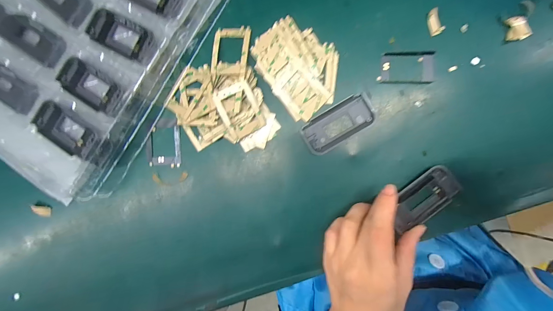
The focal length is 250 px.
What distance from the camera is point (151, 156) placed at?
28.9 centimetres

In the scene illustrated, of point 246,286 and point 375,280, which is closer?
point 375,280

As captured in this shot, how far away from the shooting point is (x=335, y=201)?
0.285 meters

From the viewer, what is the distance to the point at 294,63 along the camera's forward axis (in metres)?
0.266

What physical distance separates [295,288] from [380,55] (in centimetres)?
36.0

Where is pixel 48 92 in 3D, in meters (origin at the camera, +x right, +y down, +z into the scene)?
(-0.239, -0.066, 0.265)

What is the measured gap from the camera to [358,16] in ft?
0.877

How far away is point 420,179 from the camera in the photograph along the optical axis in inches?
10.19

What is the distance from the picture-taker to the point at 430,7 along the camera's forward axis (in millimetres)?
260

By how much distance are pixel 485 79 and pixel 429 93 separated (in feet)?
0.195

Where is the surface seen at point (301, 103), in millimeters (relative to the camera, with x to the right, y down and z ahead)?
(27, -55, 271)

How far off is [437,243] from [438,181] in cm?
14.5

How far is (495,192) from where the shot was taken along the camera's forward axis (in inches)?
10.30

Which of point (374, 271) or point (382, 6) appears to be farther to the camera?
point (382, 6)

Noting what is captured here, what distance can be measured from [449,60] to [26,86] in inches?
17.52

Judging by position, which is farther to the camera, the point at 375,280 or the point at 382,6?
the point at 382,6

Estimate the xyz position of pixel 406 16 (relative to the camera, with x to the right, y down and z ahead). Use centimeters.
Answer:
(13.4, -14.5, 26.2)

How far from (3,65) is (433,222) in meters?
0.484

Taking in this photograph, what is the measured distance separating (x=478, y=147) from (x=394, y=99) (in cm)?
10.4

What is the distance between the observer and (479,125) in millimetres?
267

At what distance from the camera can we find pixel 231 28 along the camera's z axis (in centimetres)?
27.9
